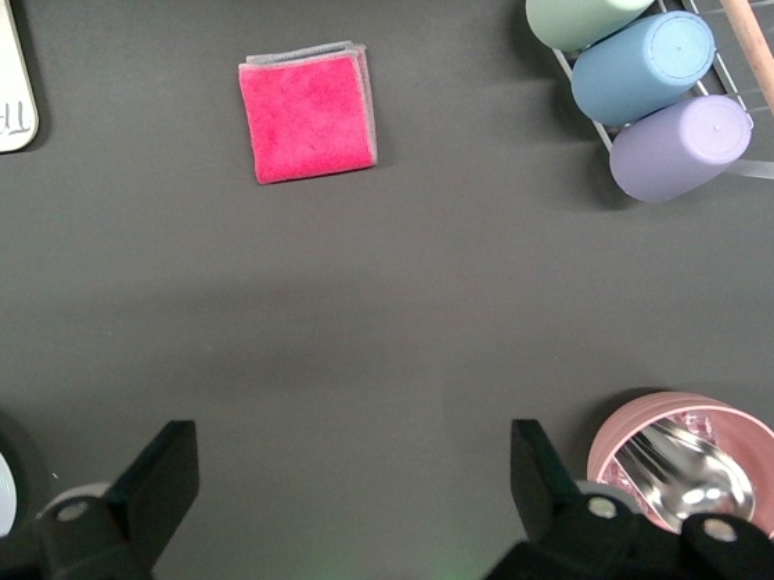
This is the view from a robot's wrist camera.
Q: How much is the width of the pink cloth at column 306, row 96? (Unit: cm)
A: 12.0 centimetres
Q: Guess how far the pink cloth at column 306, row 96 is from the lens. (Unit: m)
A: 0.521 metres
